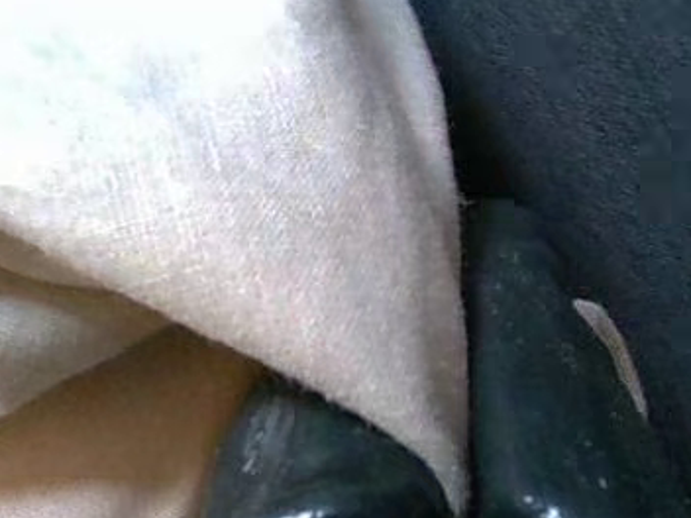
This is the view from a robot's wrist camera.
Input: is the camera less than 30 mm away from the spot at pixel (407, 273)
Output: no
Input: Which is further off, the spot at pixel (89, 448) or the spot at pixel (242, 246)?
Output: spot at pixel (89, 448)
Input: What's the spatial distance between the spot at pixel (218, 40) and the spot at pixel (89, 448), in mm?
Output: 42
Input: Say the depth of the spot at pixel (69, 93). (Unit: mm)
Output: 58
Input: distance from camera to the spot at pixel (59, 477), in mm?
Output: 78
